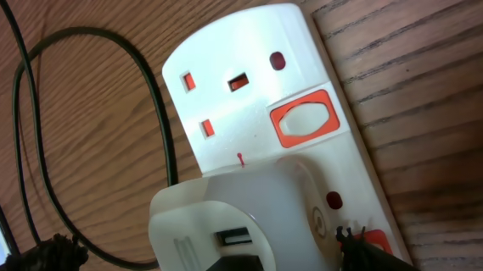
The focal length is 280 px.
Query: Would the gripper have to move left or right to meet the socket at [241, 51]?
Result: right
Query: How much must you move, and which ways, to put your fingers on the white adapter at [231, 211]? Give it in millimetres.
Result: right: 6, up: 21 and back: 4
Query: in my own camera frame should I move up or down so I'm pointing straight at the socket at [241, 51]
Result: up
Query: how far is the socket at [241, 51] in front of gripper along the direction its pointing
Give it in millimetres.
Result: 40
